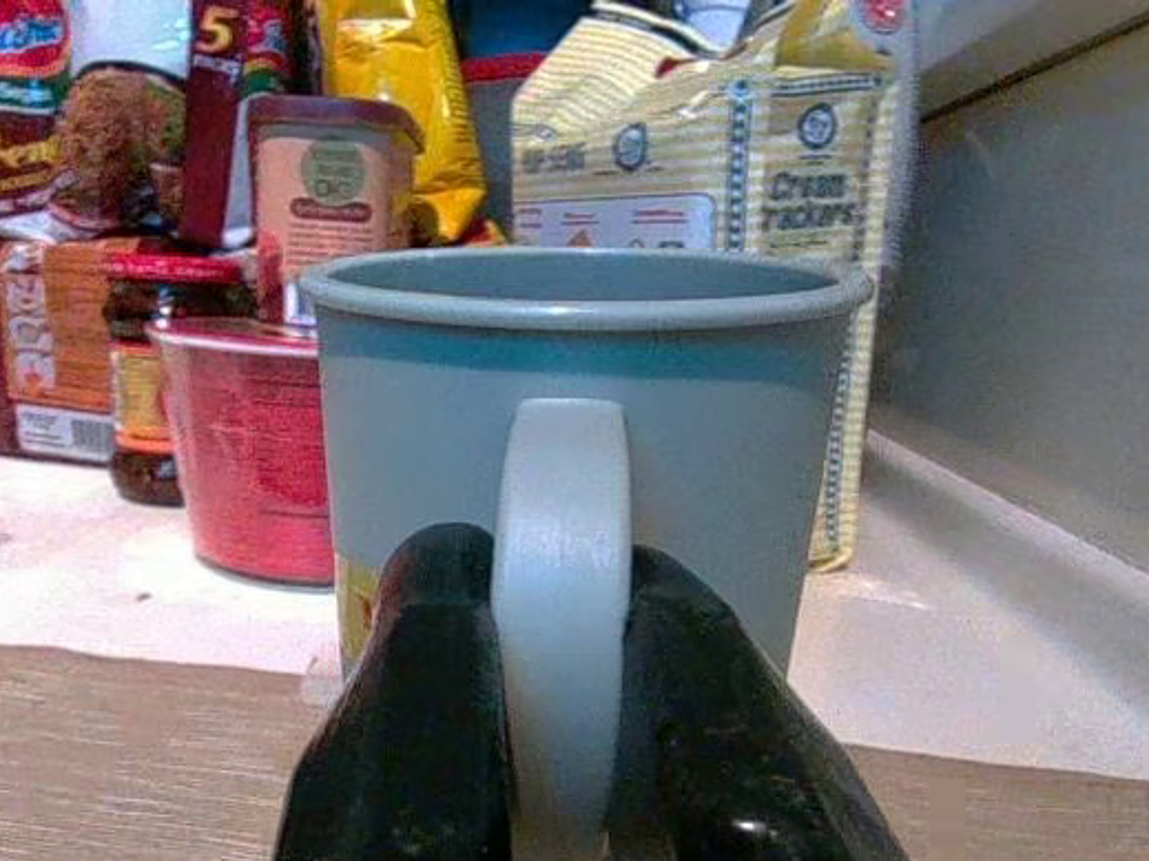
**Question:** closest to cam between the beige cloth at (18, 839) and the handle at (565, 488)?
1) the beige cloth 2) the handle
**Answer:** 2

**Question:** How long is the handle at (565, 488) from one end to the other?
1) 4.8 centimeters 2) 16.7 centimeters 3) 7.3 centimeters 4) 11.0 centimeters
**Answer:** 1

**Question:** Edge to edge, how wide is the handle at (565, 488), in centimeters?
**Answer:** 1.0 centimeters.

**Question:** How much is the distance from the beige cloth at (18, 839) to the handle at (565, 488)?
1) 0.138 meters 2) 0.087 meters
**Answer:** 1

